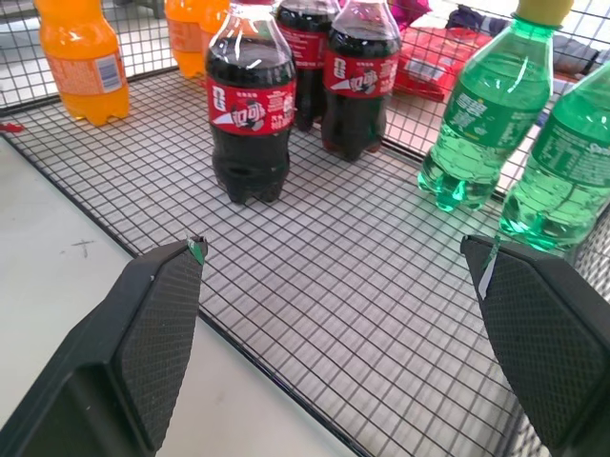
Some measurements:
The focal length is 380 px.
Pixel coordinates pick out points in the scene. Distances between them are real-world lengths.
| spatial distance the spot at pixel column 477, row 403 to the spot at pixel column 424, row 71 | 0.40 m |
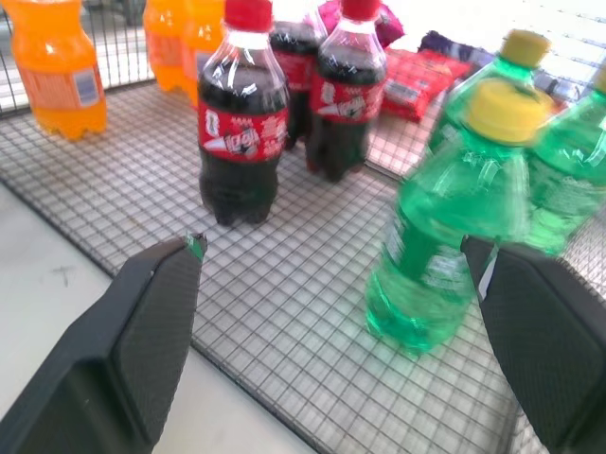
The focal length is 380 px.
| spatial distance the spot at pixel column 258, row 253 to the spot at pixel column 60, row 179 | 0.19 m |
